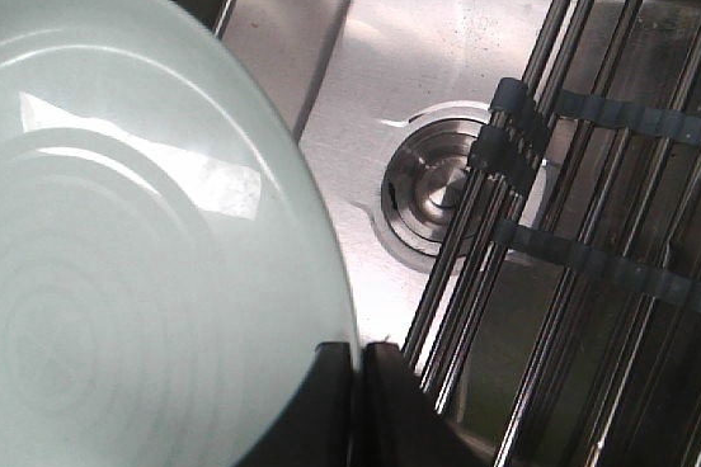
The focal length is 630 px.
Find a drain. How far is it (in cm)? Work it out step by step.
Location: (424, 178)
Edge pixels: (406, 244), (441, 119)
Size in the image = √((441 − 406)² + (244 − 119)²) = 130 px
Real size ≈ 10.3 cm
Depth = focal length × real size ÷ size in the image = 630 × 10.3 ÷ 130 = 49.9 cm
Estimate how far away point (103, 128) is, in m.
0.145
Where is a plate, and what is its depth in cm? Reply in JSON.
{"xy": [150, 279], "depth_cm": 13.8}
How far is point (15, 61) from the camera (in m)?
0.154
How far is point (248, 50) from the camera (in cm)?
59.9
